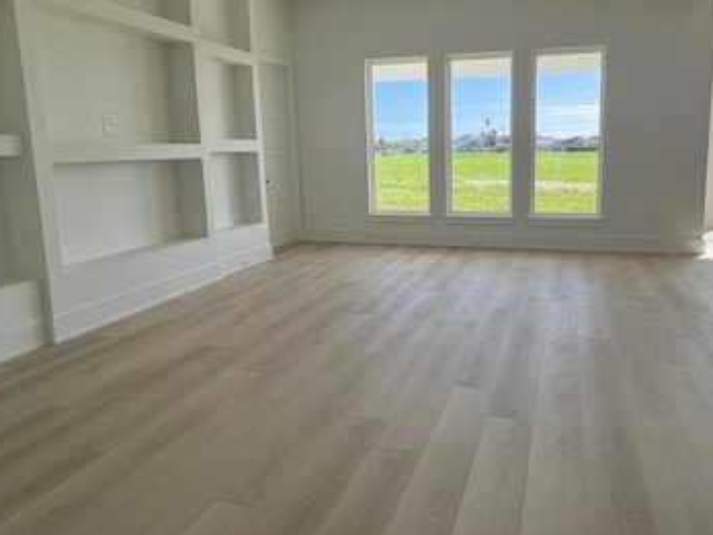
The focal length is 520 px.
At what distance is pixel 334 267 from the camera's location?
5.80m

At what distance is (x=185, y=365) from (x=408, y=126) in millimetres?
4471

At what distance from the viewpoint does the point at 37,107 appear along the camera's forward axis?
3.70 metres

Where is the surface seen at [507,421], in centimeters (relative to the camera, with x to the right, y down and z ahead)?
(73, 72, 247)

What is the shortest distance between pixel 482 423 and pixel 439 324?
140 centimetres

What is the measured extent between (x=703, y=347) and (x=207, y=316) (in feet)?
11.8

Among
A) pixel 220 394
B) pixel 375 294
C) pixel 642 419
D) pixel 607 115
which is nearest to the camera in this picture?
pixel 642 419

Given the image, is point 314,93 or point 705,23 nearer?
point 705,23

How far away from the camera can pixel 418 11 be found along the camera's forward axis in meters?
6.23

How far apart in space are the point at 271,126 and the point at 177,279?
2620 millimetres

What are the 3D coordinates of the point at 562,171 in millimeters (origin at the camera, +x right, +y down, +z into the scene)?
(2582, -1208, 6116)

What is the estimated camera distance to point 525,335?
352 cm

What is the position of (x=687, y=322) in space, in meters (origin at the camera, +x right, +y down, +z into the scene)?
(2.43, 0.40, 3.55)

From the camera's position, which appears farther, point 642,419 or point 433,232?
point 433,232

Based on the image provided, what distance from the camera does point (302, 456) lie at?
2339 millimetres

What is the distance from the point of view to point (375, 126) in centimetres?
688

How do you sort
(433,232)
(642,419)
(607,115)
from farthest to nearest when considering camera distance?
(433,232), (607,115), (642,419)

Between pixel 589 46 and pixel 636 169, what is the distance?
1.54m

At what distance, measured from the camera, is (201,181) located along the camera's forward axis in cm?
524

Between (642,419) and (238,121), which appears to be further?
(238,121)

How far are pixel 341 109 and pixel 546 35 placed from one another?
2741 millimetres

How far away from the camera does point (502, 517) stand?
6.09 ft

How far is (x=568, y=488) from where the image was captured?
1963 mm
